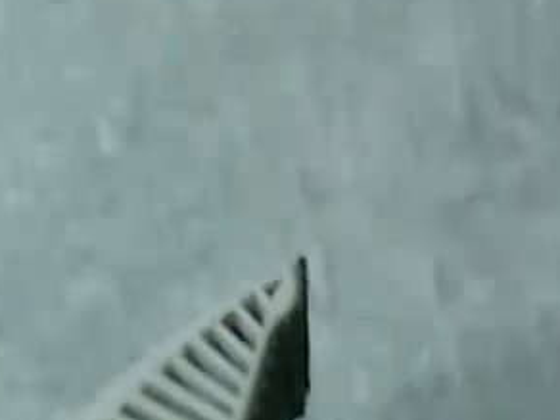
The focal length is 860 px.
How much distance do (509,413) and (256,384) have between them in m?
0.115

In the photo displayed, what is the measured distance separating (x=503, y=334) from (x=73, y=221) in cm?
12.3

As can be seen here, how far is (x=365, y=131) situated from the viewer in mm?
259

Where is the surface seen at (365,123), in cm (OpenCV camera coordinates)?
(2.6, -2.6, 26.0)

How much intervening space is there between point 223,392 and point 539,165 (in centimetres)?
16.7

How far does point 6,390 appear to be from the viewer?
225 millimetres

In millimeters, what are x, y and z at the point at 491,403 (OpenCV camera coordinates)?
(49, 45, 201)

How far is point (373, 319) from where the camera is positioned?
0.717 feet

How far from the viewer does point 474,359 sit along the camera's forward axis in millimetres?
208

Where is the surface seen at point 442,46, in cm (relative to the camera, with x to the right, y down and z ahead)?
(5.3, -5.4, 27.9)

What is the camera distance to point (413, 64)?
275 mm

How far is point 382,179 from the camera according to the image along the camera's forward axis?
247 millimetres

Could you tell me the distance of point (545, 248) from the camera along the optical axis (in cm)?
22.6

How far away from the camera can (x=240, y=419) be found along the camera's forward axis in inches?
3.79

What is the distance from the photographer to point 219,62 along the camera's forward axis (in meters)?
0.285
